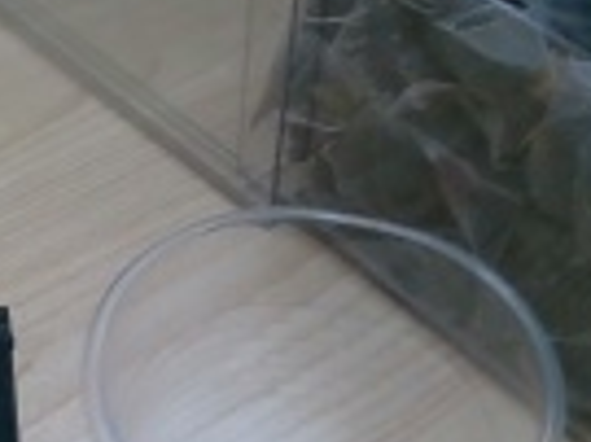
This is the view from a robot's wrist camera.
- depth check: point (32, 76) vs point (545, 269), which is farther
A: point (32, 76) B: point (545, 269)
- A: point (32, 76)
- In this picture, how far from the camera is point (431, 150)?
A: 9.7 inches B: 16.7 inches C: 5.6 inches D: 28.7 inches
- A: 9.7 inches
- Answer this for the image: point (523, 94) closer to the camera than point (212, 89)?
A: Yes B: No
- A: Yes
